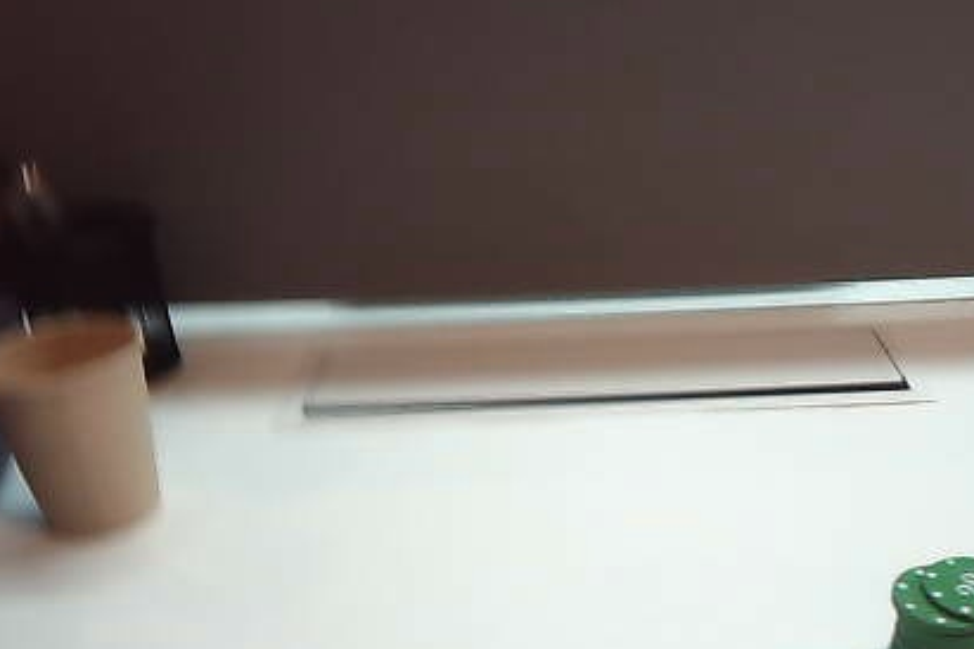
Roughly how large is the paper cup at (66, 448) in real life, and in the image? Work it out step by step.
Physical span ≈ 10.6 cm
Edges: (50, 321), (78, 532)
Span in the image = √((78 − 50)² + (532 − 321)²) = 213 px
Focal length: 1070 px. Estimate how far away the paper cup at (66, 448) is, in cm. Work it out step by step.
Depth = focal length × physical span ÷ span in the image = 1070 × 10.6 ÷ 213 = 53.2 cm
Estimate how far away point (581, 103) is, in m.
0.69
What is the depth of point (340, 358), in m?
0.72
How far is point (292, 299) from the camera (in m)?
0.74
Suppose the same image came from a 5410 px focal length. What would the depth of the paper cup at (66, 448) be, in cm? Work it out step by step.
Depth = focal length × physical span ÷ span in the image = 5410 × 10.6 ÷ 213 = 269.2 cm
